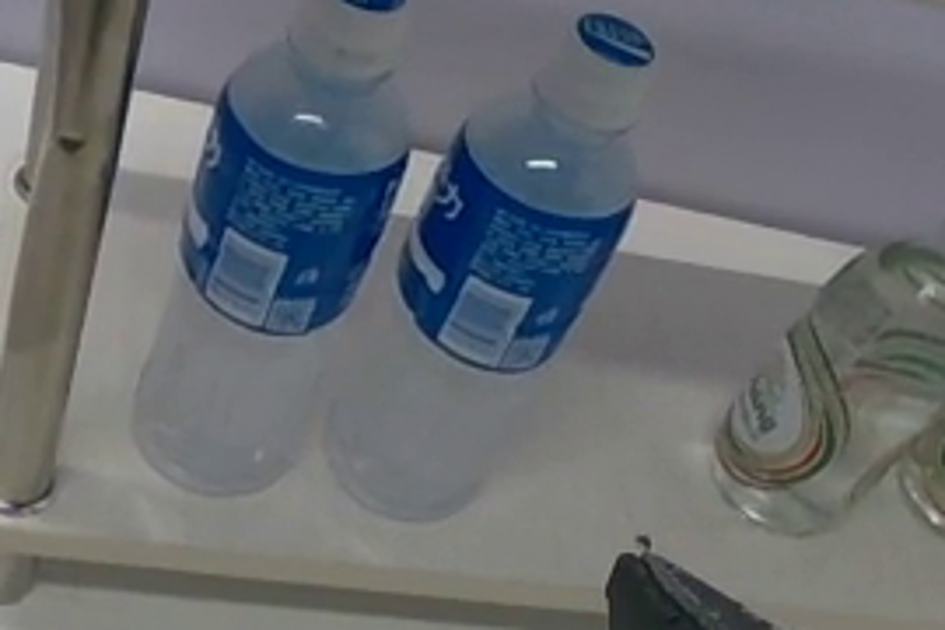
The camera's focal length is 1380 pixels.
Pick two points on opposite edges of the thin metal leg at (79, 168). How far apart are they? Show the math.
True size ≈ 2.4 cm
Edges: (29, 159), (112, 175)
Size in the image = √((112 − 29)² + (175 − 159)²) = 85 px
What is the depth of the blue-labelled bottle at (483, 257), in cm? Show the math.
True size ≈ 6.2 cm
Edges: (413, 224), (584, 305)
Size in the image = √((584 − 413)² + (305 − 224)²) = 189 px
Distance = focal length × true size / size in the image = 1380 × 6.2 / 189 = 45.3 cm
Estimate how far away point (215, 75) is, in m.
0.759
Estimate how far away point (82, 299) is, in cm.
42.0
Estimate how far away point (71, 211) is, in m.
0.387
